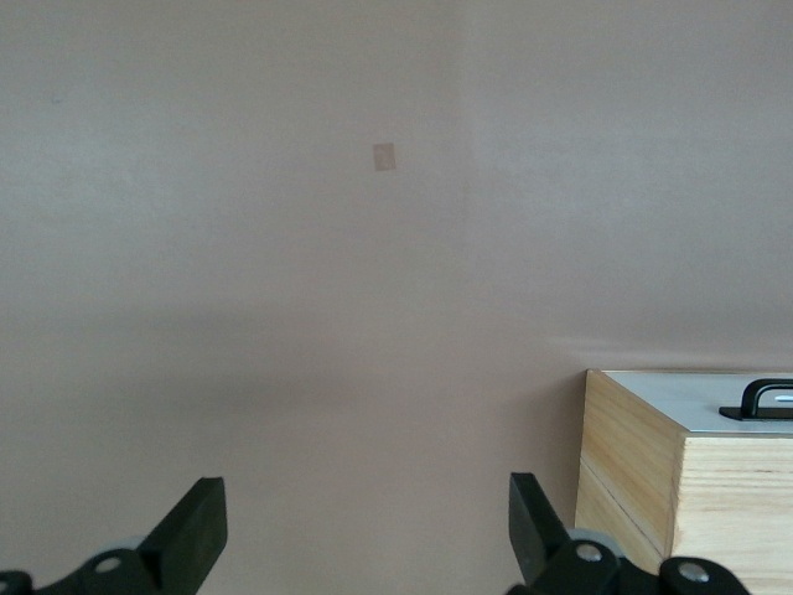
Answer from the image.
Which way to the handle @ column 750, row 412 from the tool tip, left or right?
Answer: right
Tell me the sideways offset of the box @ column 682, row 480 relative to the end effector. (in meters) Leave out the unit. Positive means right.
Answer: +0.238
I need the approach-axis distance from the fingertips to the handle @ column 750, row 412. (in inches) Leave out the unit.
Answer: 10.1
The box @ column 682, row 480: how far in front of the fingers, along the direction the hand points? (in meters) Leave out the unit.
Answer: 0.213
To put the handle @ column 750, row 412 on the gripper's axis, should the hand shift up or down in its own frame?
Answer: down
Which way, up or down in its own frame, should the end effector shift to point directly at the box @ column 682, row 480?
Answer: down
